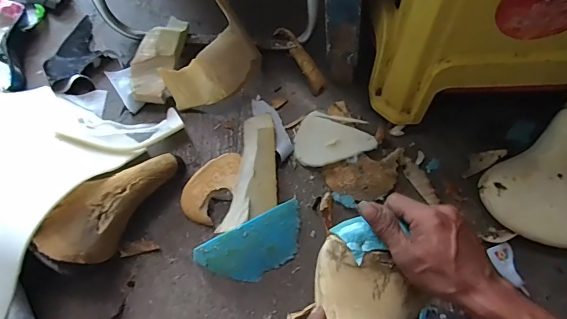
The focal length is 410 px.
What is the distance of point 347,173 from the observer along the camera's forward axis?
681mm

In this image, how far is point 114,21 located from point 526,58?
2.372 ft

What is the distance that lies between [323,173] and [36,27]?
682mm

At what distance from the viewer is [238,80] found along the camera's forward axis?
724mm

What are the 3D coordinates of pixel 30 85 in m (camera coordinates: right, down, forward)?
(-0.491, -0.145, 0.808)

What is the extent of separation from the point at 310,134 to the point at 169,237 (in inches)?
11.40

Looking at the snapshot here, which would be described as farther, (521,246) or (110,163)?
(110,163)

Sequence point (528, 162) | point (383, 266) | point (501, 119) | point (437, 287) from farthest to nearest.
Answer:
point (501, 119)
point (528, 162)
point (383, 266)
point (437, 287)

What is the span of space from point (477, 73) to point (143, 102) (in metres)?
0.571

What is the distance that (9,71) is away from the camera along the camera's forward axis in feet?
2.672

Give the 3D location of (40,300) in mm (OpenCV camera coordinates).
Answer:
(-366, 212, 642)

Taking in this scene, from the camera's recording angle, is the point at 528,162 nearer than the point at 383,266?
No

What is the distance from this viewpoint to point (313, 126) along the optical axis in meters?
0.706

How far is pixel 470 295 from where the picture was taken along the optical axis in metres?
0.367

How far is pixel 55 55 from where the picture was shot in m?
0.834

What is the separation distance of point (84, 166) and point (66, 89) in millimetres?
195

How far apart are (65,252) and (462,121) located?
644 millimetres

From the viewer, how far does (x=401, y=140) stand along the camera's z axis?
0.701 m

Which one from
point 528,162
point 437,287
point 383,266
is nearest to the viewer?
point 437,287

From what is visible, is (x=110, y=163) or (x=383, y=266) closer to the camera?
(x=383, y=266)

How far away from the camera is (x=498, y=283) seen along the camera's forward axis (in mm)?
375

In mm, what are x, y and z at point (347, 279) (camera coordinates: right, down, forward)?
(65, 121, 418)

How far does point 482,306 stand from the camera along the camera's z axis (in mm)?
362
